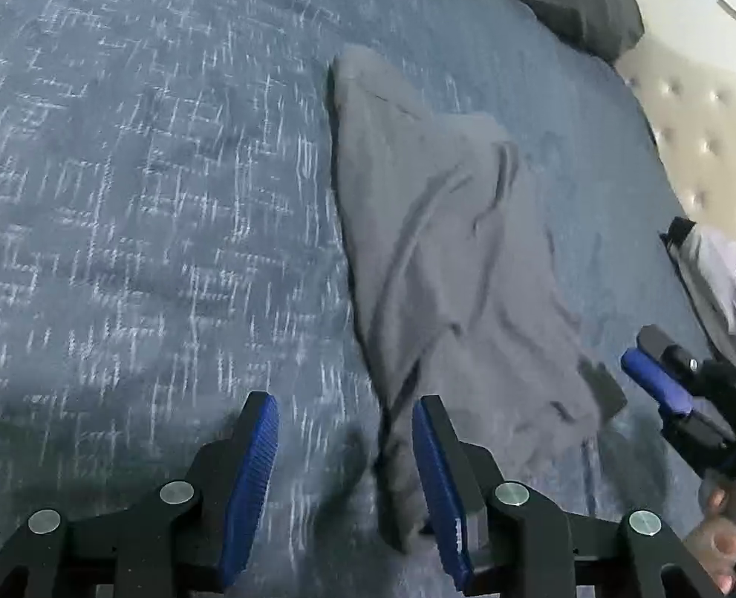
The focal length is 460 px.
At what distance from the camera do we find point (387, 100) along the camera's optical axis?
0.791ft

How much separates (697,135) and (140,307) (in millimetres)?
1201

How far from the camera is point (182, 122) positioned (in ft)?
0.52

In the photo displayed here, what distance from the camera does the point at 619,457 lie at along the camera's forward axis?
28.5 cm

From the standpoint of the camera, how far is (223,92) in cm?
17.6

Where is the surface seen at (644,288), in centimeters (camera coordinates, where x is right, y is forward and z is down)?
(33.0, 47.4, -0.9)

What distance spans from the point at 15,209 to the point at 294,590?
0.478ft

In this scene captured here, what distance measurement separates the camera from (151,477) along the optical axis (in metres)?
0.11

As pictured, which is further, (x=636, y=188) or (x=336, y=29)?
(x=636, y=188)

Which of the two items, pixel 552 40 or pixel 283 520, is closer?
pixel 283 520

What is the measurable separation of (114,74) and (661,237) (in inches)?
30.62

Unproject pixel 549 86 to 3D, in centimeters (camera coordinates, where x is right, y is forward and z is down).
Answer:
(27.2, 58.6, -30.9)

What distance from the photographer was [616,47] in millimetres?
894

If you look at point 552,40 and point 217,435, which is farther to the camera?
point 552,40

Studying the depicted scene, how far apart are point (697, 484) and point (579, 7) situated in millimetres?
952

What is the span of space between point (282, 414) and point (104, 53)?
15.8cm

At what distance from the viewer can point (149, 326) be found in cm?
12.7

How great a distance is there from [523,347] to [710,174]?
0.97m

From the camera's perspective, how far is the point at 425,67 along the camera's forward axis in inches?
12.87

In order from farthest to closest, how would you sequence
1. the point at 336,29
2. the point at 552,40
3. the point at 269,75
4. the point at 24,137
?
the point at 552,40 → the point at 336,29 → the point at 269,75 → the point at 24,137

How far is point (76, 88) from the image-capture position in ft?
0.43

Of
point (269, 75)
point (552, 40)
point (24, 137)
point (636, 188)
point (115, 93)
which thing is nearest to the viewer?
point (24, 137)

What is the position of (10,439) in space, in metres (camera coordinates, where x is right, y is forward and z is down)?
(-0.092, 0.088, 0.038)
